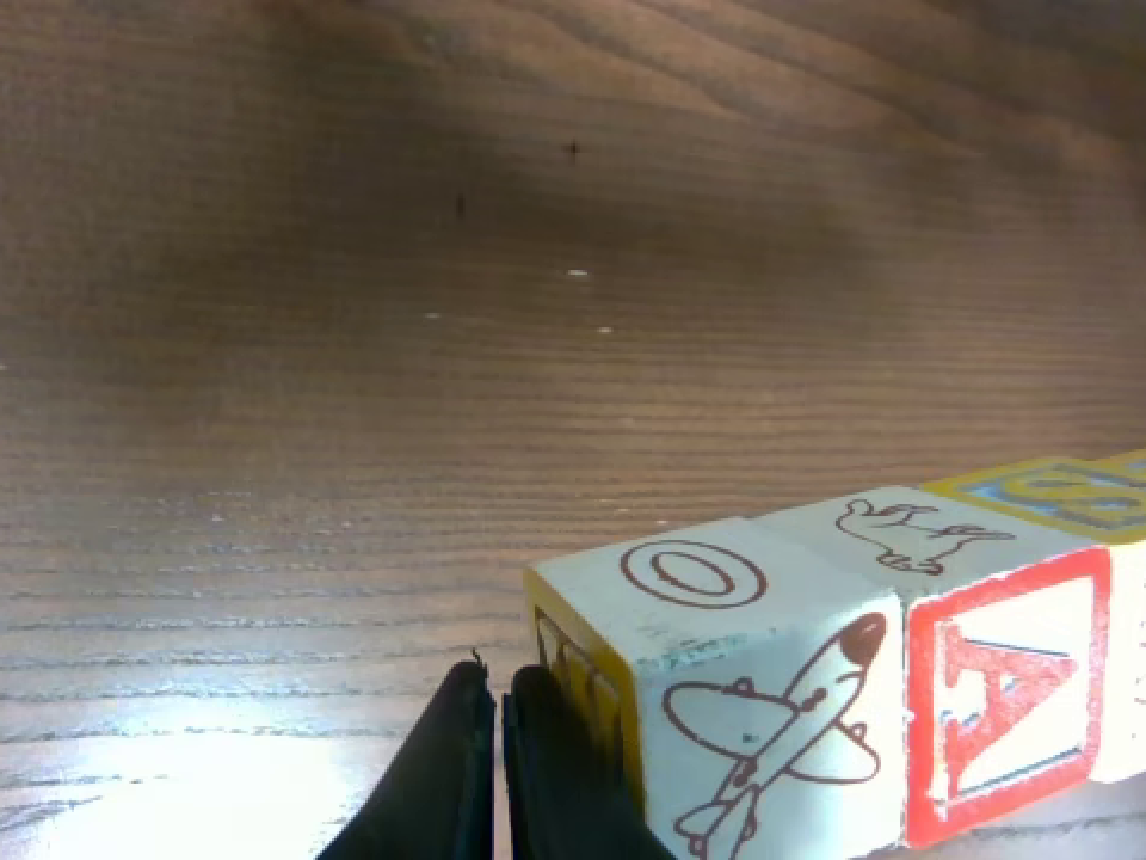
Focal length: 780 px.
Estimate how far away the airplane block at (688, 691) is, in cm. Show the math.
Actual size ≈ 3.5 cm
Edge pixels: (572, 695), (902, 685)
Size in the image = √((902 − 572)² + (695 − 685)²) = 330 px
Depth = focal length × actual size ÷ size in the image = 780 × 3.5 ÷ 330 = 8.3 cm
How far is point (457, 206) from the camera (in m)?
0.21
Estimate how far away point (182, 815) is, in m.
0.18
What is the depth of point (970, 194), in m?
0.27
